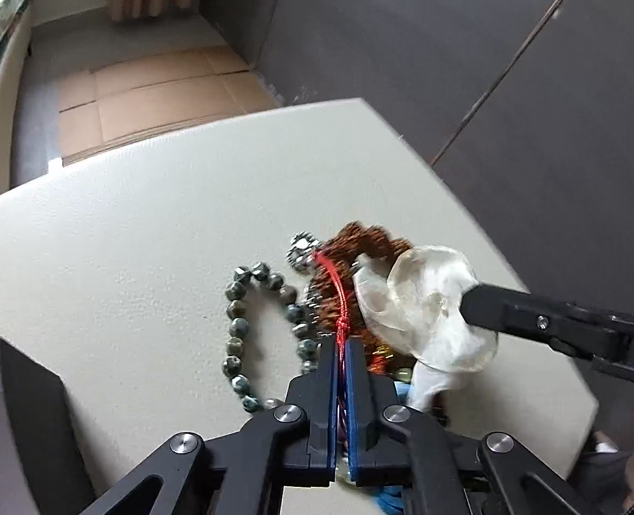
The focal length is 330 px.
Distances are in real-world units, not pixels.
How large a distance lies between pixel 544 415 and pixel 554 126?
46.6 centimetres

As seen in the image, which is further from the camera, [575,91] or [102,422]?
[575,91]

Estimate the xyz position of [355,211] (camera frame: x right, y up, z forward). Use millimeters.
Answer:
(26, 31, 219)

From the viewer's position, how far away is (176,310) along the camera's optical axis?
5.96 inches

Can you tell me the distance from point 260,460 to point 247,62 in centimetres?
127.0

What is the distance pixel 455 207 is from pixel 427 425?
21.7 centimetres

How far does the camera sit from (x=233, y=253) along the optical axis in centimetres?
17.7

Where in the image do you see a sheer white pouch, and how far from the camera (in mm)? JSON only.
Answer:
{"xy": [418, 307], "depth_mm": 144}

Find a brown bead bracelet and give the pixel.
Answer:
[363,240]

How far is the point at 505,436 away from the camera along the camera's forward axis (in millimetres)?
62

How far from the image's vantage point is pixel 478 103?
1.681 feet

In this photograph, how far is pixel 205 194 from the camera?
0.190 meters

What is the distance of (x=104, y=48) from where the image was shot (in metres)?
0.906

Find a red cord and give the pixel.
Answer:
(342, 324)

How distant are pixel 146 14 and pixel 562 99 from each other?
1521 millimetres

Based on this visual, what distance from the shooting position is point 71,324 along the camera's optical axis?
0.421 ft

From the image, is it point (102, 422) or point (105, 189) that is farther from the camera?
point (105, 189)

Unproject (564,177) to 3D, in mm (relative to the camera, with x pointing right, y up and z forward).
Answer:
(409, 135, 432)

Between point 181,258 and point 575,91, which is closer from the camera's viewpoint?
point 181,258

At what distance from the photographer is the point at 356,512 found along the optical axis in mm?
123

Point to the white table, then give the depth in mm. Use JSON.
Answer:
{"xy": [120, 264], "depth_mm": 152}

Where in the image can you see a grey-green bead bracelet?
[241, 318]
